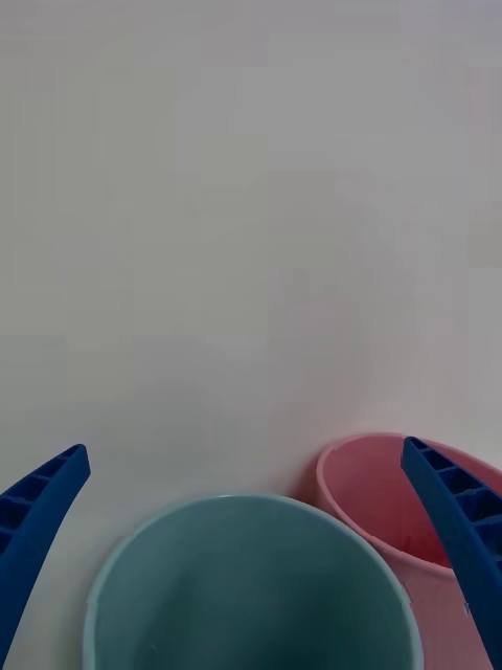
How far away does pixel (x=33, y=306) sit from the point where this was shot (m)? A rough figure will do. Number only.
0.19
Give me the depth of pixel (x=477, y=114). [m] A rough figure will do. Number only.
0.38
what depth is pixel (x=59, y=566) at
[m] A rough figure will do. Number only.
0.24
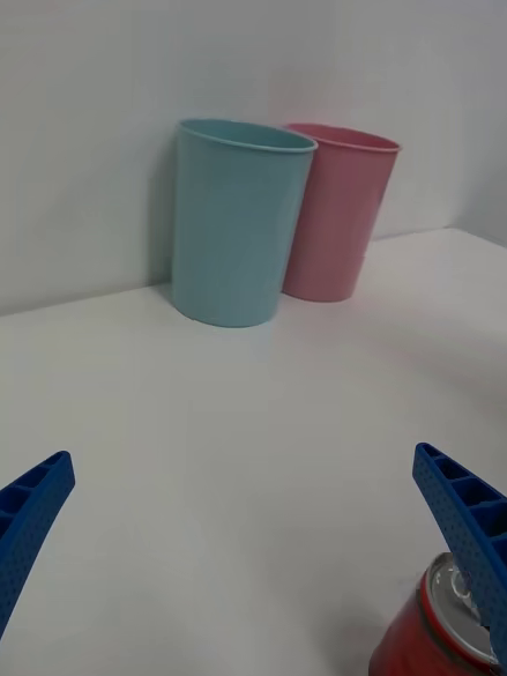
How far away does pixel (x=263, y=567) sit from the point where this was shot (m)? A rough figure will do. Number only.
0.32
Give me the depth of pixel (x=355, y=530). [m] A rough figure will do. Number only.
0.35
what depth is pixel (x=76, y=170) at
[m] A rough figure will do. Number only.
0.50
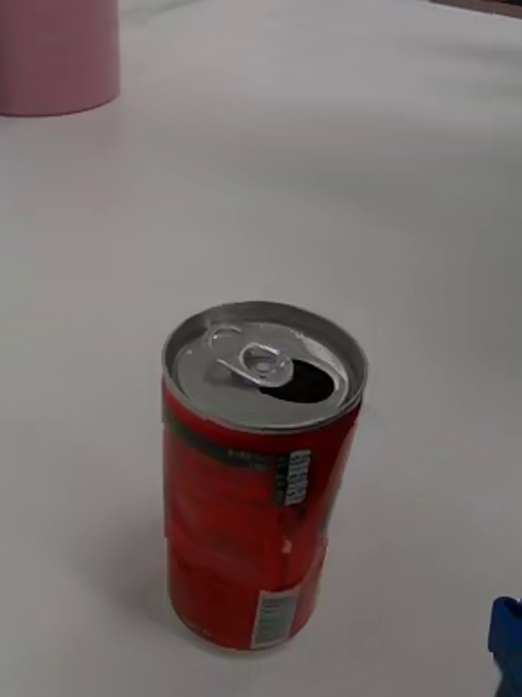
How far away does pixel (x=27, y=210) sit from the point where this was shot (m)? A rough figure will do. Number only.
0.47
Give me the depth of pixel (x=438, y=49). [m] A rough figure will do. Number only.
0.83
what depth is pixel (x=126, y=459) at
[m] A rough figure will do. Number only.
0.29
